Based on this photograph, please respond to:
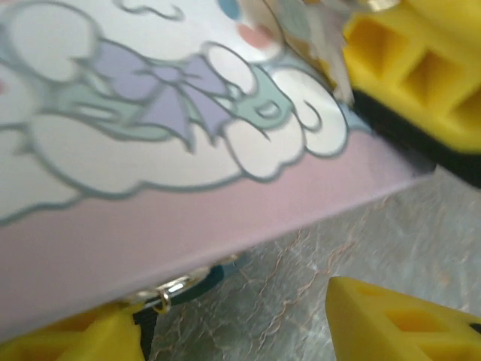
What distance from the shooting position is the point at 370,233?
0.180 m

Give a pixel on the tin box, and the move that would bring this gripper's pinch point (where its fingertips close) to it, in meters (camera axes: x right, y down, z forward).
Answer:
(226, 218), offset (-0.003, -0.029, -0.047)

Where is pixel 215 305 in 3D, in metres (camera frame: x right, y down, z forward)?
(-0.008, 0.048, 0.113)

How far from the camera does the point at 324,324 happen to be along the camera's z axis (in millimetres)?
137

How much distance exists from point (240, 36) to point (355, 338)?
0.074m

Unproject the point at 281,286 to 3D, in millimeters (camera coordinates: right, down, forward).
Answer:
(20, 47, 132)

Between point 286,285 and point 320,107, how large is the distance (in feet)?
0.313

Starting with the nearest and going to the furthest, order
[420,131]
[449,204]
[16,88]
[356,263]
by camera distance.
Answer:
[16,88]
[420,131]
[356,263]
[449,204]

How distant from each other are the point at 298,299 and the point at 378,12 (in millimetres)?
119

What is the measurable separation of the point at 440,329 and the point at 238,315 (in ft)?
0.237

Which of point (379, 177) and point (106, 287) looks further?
point (379, 177)

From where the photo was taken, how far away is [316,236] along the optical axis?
6.10 inches

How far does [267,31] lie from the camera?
6.1cm

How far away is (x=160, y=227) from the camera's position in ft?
0.140

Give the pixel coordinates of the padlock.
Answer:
[197, 277]

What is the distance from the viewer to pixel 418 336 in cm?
5.9

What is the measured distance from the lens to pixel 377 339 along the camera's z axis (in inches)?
2.41

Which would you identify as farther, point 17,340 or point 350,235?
point 350,235

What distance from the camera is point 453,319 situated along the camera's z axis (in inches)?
2.55
